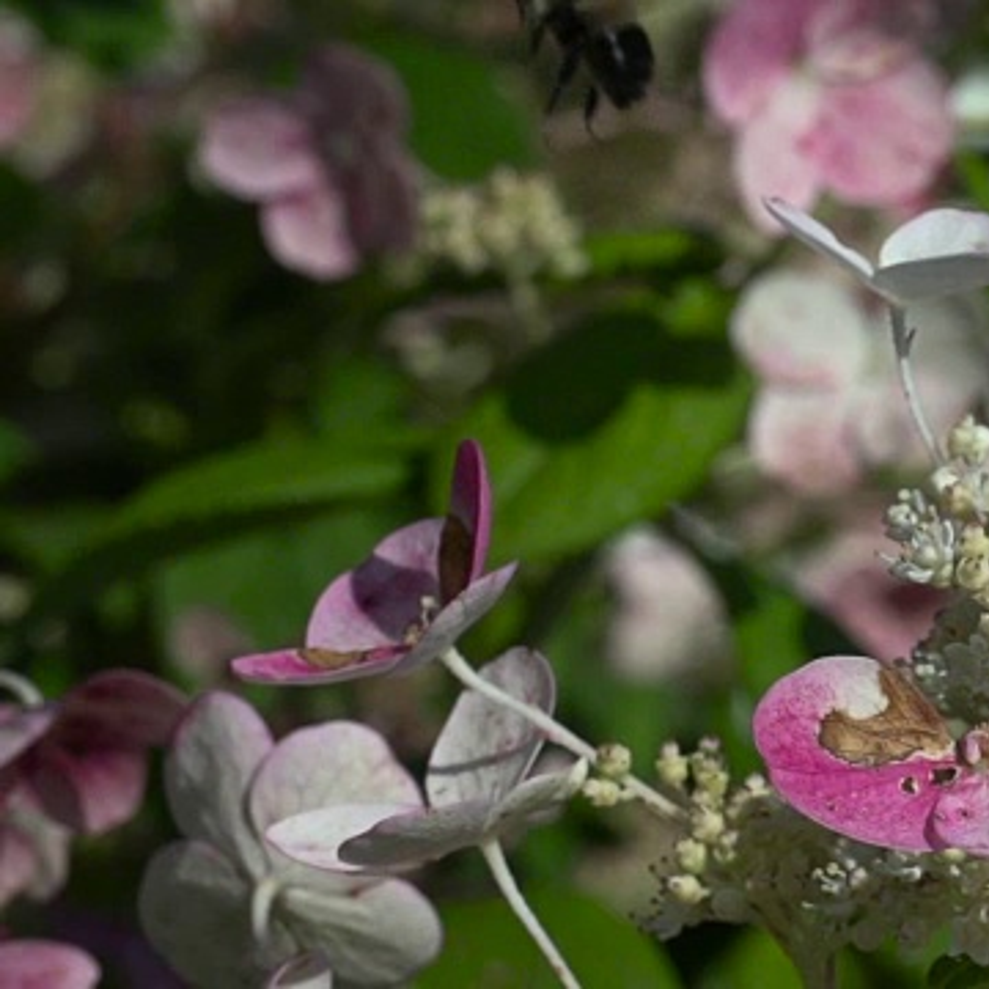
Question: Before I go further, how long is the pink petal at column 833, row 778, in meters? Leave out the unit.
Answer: 0.018

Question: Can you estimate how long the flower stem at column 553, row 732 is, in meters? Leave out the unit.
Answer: 0.025

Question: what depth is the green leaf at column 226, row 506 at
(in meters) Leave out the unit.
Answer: 0.463

